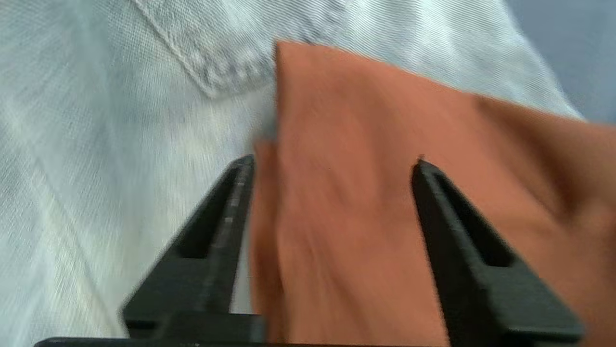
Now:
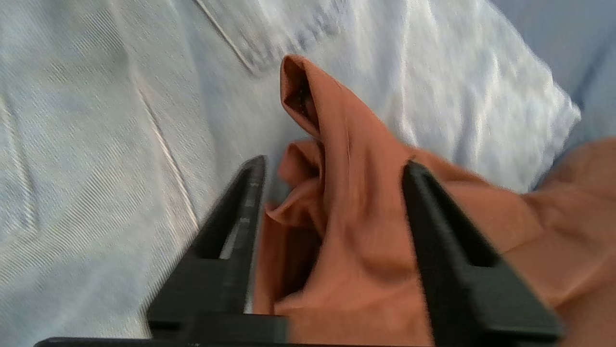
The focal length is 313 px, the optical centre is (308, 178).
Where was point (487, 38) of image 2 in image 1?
[511, 75]
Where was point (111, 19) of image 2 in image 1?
out of view
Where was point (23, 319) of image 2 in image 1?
out of view
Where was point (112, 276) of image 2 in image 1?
out of view
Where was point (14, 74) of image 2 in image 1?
out of view
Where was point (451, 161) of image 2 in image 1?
hidden
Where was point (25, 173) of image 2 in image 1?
out of view
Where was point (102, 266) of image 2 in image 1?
out of view
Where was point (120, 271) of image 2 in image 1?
out of view
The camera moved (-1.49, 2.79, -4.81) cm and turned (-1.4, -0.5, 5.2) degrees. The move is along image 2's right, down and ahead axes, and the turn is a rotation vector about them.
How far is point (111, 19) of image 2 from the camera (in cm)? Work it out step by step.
Match in image 1: out of view, so can't triangulate
Estimated depth ≈ 15.1 cm
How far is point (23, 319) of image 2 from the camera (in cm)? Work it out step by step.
Match in image 1: out of view, so can't triangulate
Estimated depth ≈ 16.0 cm
